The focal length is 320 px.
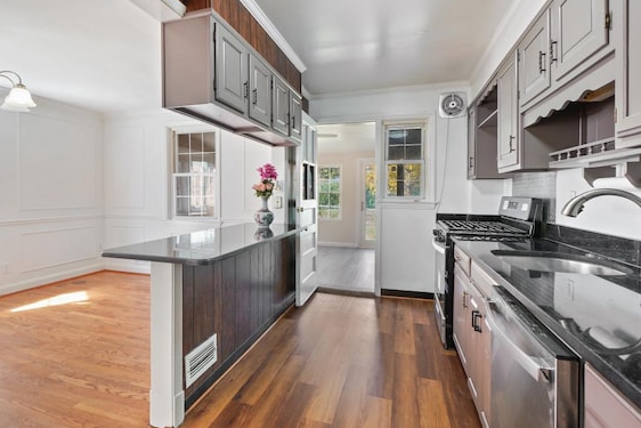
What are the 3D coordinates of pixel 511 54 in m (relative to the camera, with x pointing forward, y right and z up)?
(2.25, 1.32, 1.11)

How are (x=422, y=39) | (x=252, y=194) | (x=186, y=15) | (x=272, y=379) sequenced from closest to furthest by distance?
(x=186, y=15)
(x=272, y=379)
(x=422, y=39)
(x=252, y=194)

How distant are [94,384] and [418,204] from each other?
11.7 ft

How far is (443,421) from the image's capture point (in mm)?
1817

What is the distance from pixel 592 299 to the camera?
1084mm

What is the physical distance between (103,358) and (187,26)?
246cm

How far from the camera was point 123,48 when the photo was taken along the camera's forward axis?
9.20 ft

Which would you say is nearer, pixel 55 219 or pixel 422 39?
pixel 422 39

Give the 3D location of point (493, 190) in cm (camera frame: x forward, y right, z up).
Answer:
(359, 190, 27)

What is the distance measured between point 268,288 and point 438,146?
2.60m

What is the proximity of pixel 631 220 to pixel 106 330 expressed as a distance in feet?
12.7

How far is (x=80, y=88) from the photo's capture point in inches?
150

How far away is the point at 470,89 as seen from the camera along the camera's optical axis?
3.79 metres

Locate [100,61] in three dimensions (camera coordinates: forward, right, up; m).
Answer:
(3.05, -2.22, 1.54)

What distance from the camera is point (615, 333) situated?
83 centimetres

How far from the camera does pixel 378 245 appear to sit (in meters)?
4.09

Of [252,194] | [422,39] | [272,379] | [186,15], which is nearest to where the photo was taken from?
[186,15]

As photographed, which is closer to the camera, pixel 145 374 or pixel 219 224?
pixel 145 374

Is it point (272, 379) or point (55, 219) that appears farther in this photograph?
point (55, 219)

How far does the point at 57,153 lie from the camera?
172 inches

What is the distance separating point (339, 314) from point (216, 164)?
8.98 feet

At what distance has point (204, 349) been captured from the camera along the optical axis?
196cm

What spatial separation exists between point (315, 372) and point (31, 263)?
4.35 m
